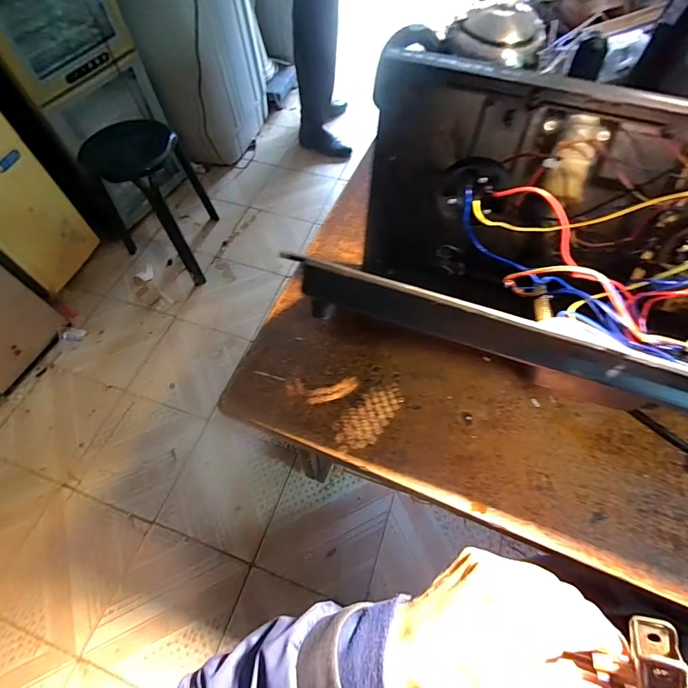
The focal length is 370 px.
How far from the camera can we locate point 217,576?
95.6 centimetres

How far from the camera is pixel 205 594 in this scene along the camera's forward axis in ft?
3.096

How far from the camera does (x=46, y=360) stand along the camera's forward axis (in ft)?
3.840

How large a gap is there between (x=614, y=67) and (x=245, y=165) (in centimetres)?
152.9

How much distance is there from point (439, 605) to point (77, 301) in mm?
1464

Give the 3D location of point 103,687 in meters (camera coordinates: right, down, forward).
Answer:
(-0.541, 0.772, 0.841)

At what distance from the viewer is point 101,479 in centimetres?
101.9

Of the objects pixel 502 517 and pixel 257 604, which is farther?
pixel 257 604

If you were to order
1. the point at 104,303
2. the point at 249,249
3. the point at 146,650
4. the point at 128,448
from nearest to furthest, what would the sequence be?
1. the point at 146,650
2. the point at 128,448
3. the point at 104,303
4. the point at 249,249

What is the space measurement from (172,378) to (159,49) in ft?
3.750

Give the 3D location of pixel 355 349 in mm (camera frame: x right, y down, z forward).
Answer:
(11, 5, 358)

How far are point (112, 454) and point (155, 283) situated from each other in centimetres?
60.7

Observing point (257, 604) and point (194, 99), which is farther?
point (194, 99)

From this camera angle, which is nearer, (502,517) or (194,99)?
(502,517)

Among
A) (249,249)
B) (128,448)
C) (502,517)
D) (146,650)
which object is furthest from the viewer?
(249,249)

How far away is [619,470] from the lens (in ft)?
1.033

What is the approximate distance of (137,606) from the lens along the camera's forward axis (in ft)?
2.976

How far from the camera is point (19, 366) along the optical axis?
1124 mm

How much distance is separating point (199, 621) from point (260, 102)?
6.689 ft

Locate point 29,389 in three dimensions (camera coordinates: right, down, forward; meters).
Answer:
(-0.940, 0.135, 1.121)

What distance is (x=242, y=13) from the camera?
4.966 ft

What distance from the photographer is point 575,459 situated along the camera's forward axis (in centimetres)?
31.8

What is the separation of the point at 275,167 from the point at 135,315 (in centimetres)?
95.1
